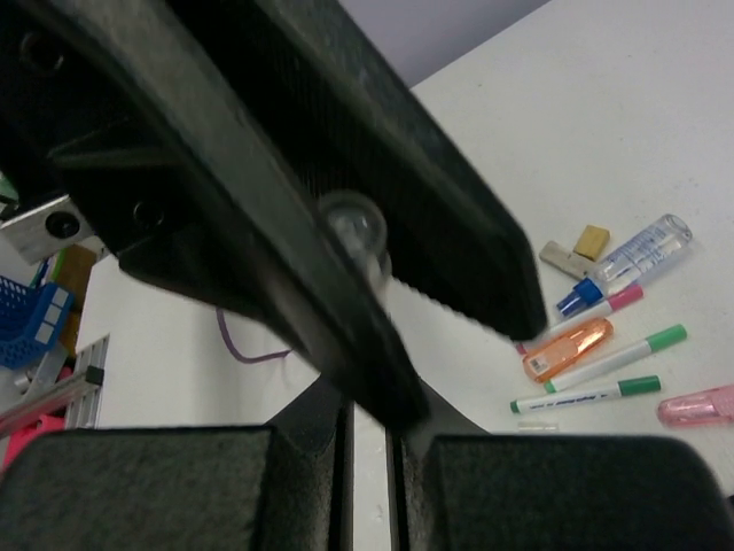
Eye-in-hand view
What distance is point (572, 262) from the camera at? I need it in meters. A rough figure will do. It's about 0.44 m away.
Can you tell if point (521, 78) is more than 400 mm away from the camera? Yes
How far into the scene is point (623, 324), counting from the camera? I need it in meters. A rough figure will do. Roughly 0.40 m from the viewpoint.
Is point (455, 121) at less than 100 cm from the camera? Yes
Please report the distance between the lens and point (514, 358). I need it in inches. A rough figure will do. 17 in from the camera.
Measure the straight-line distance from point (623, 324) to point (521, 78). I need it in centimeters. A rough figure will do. Just about 37 cm.
